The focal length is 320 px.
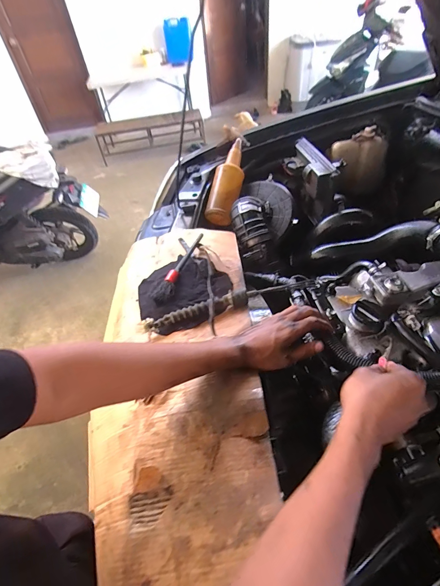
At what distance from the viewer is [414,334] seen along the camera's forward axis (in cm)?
56.4

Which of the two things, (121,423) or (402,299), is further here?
(402,299)

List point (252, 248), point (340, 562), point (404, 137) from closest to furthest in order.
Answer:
point (340, 562)
point (252, 248)
point (404, 137)

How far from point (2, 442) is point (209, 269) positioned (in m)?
1.52

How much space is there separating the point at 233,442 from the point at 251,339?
0.497ft

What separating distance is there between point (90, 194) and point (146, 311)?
1.76m

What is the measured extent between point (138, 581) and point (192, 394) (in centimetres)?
22.4

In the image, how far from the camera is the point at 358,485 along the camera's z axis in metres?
0.31

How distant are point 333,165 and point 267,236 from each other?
0.883 ft

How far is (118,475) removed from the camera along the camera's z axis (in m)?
0.45

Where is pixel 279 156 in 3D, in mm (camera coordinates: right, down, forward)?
(196, -451, 1039)

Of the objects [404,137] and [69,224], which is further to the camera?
[69,224]

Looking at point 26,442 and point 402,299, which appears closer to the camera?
point 402,299

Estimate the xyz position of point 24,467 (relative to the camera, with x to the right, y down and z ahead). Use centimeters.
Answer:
(-91.7, 81.8, 147.5)

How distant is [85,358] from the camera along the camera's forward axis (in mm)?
348

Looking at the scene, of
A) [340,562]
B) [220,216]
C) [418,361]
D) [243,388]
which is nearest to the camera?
[340,562]

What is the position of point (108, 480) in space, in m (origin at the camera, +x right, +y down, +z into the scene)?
(-0.167, 0.281, 0.471)

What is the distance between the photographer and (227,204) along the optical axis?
3.051ft

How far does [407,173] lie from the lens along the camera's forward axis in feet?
3.57

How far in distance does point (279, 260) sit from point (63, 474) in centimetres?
138.7

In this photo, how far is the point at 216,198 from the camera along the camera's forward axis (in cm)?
91.2

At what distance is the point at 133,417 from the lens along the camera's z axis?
0.50m

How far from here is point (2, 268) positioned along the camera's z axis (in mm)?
2207
